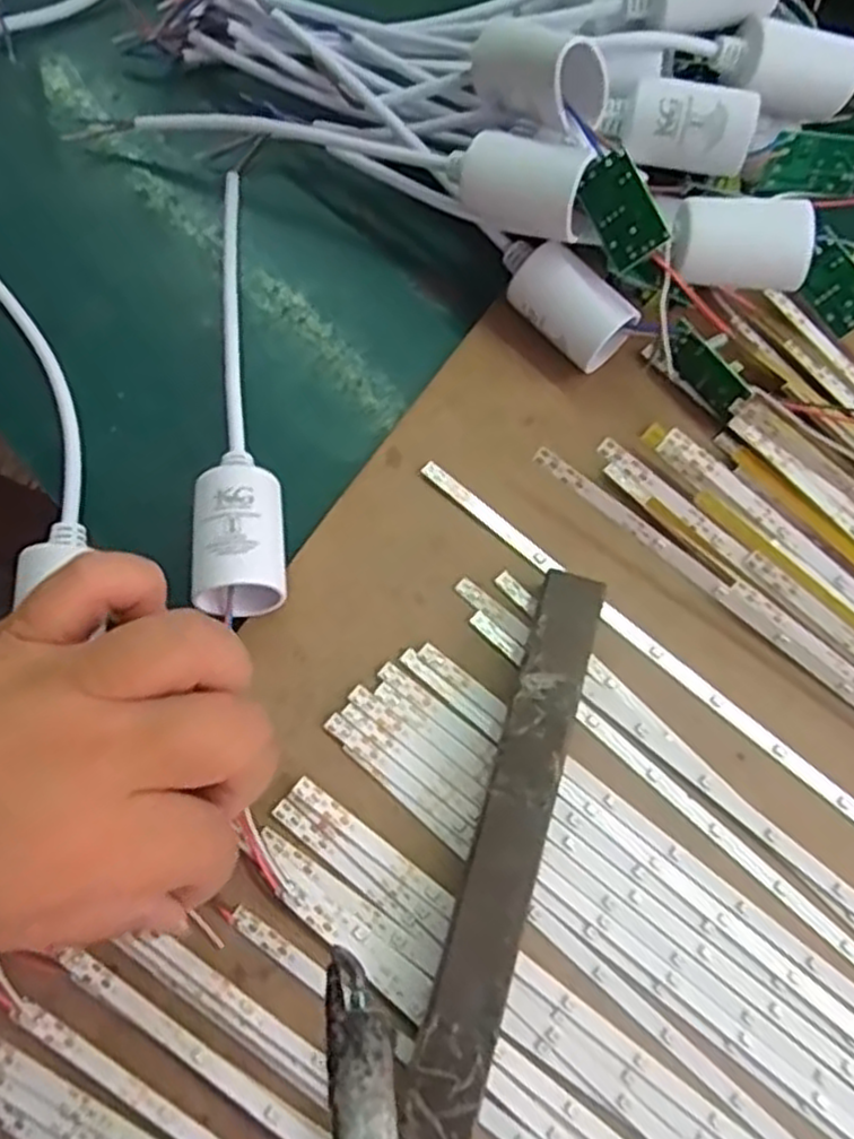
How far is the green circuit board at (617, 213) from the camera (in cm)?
27.5
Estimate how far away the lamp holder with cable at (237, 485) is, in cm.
29.0
